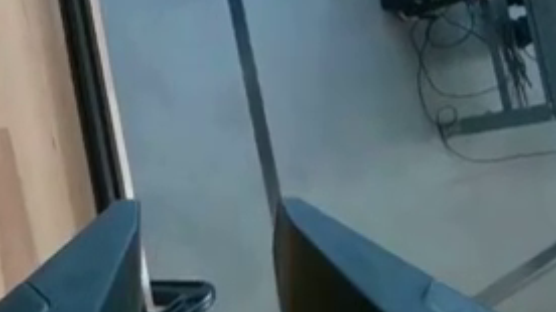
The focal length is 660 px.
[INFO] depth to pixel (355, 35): 2.89 m
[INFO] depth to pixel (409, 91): 3.18 m
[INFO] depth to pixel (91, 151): 0.56 m
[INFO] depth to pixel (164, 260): 1.85 m
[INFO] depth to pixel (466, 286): 3.26 m
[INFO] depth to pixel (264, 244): 2.20 m
